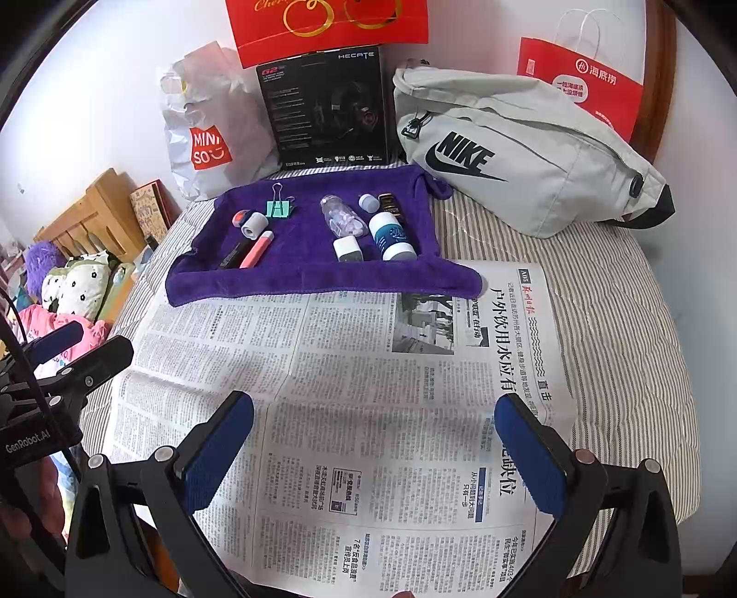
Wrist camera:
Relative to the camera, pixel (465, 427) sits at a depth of 21.9 cm.
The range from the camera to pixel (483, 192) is 35.5 cm.
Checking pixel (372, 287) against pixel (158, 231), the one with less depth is pixel (372, 287).
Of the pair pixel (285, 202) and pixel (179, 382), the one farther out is pixel (285, 202).
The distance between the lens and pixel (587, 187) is 24.2 cm.
